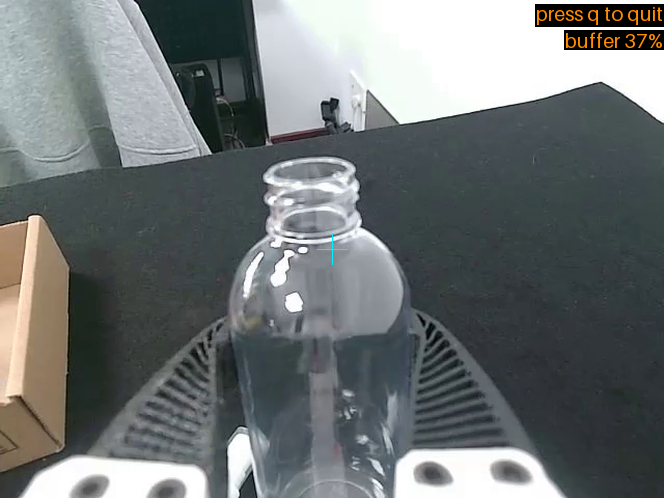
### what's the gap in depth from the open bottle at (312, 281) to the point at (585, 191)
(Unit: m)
0.262 metres

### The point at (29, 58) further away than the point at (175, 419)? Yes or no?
yes

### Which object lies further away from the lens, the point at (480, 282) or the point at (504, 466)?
the point at (480, 282)

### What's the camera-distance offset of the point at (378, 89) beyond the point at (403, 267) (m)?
0.711 metres

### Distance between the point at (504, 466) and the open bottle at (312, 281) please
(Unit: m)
0.050 metres

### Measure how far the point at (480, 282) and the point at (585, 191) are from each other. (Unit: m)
0.134 metres

